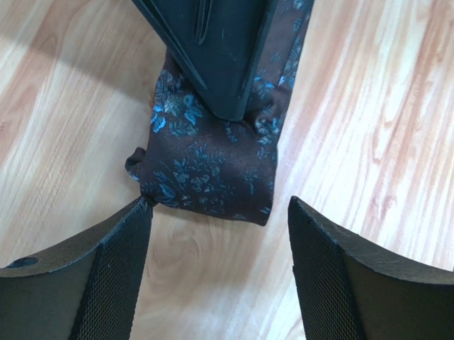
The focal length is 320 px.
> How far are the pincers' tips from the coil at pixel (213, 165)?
Approximately 2.7 cm.
